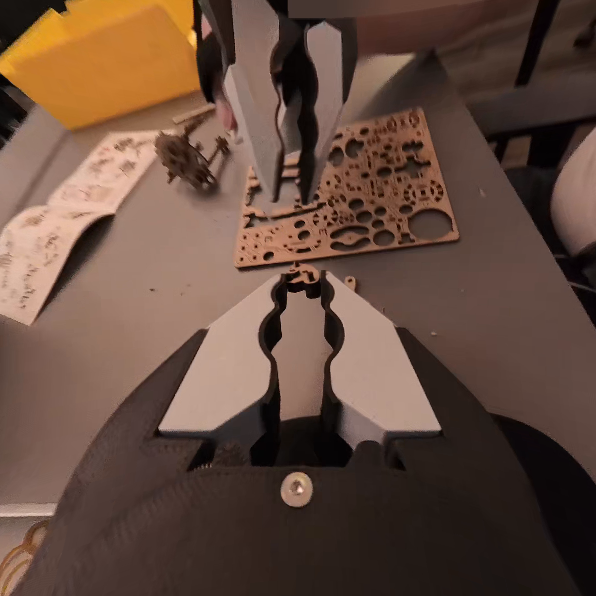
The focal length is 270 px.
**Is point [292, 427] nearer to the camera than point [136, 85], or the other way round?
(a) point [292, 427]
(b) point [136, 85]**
a

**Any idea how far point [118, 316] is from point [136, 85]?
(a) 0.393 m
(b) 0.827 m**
a

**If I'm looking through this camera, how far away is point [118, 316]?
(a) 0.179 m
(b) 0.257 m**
b

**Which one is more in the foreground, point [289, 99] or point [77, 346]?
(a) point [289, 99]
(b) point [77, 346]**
a

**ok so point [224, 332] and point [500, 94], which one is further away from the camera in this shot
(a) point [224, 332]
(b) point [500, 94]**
b

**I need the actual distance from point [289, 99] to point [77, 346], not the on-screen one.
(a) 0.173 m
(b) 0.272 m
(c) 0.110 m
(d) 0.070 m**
b

